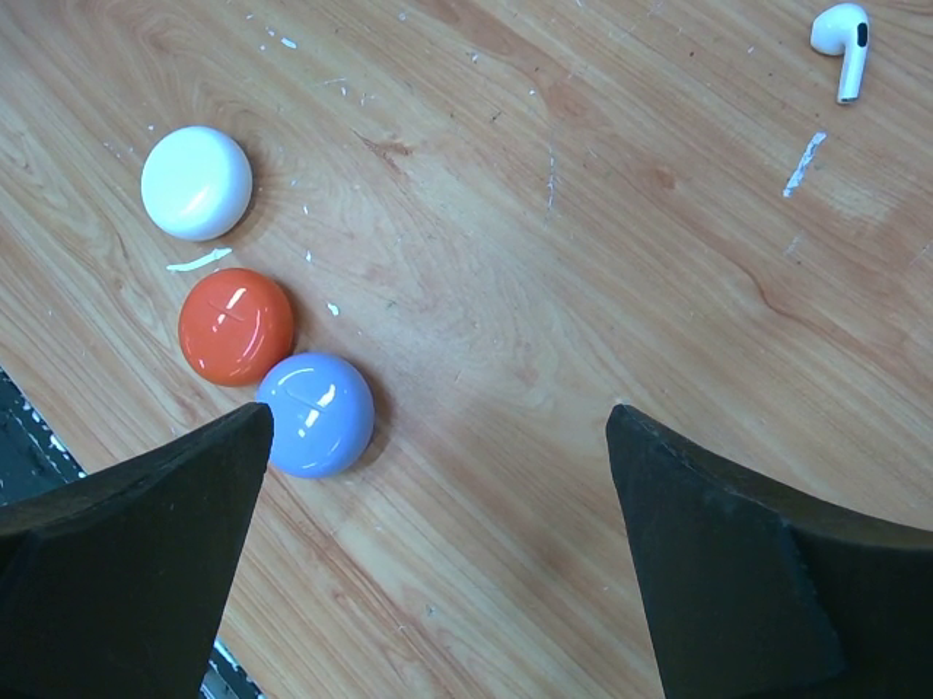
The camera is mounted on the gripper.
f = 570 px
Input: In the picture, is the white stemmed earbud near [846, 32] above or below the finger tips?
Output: Above
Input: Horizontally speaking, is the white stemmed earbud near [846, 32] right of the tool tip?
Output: Yes
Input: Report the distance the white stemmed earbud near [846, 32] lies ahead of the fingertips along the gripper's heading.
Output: 12.4 cm
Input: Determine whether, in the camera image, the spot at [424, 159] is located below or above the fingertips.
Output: Above
